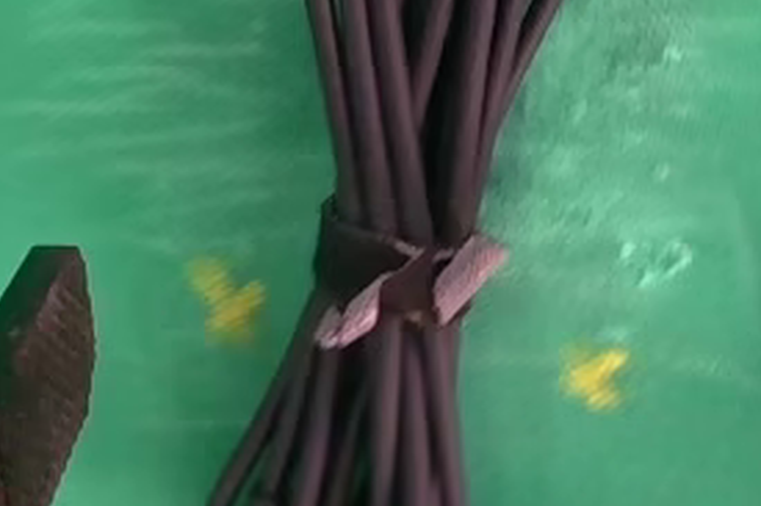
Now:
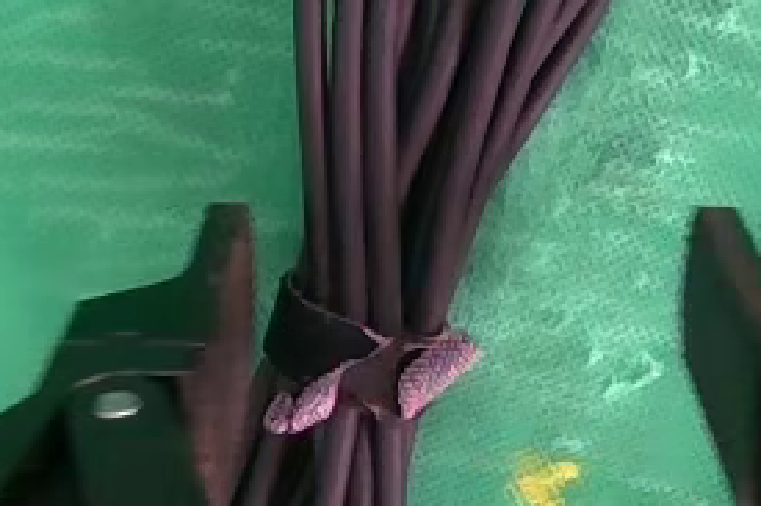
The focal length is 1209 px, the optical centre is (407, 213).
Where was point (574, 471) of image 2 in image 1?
[621, 359]
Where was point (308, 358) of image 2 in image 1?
[349, 273]
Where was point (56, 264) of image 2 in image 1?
[120, 215]
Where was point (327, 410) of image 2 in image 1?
[372, 321]
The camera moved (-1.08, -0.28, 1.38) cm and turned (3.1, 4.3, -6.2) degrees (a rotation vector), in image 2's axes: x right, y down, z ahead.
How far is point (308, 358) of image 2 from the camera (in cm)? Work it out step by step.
Match in image 1: (349, 273)
Lens distortion: small
Without the rotation = (349, 273) rotated by (-3.1, -4.3, 6.2) degrees = (248, 328)
Parallax in x = 248 - 308 = -60 px
Pixels from centre = 248 - 407 = -159 px
Depth = (focal length × move right - pixels from centre × move ahead) / parallax = (1209 × (-1.08) - (-159) × 1.38) / (-60) = (-1305.72 - (-219.42)) / (-60) = -1086.3 / (-60) = 18.1 cm
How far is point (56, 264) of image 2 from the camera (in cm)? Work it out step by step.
Match in image 1: (120, 215)
Lens distortion: small
Without the rotation = (120, 215) rotated by (-3.1, -4.3, 6.2) degrees = (20, 244)
Parallax in x = 20 - 56 = -36 px
Pixels from centre = 20 - 407 = -387 px
Depth = (focal length × move right - pixels from centre × move ahead) / parallax = (1209 × (-1.08) - (-387) × 1.38) / (-36) = (-1305.72 - (-534.06)) / (-36) = -771.66 / (-36) = 21.4 cm
